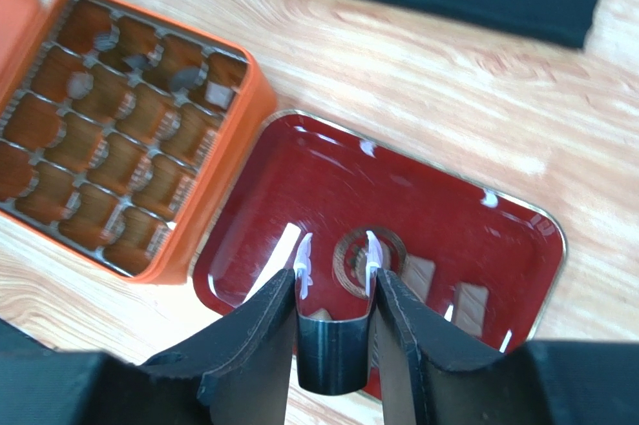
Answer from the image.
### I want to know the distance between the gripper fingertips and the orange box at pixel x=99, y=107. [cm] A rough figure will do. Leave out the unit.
29

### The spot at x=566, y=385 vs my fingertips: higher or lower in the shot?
Lower.

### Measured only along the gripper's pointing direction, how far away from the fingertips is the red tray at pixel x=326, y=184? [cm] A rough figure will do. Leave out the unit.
15

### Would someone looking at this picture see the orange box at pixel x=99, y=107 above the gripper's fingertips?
Yes.

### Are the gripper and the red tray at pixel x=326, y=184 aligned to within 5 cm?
No.

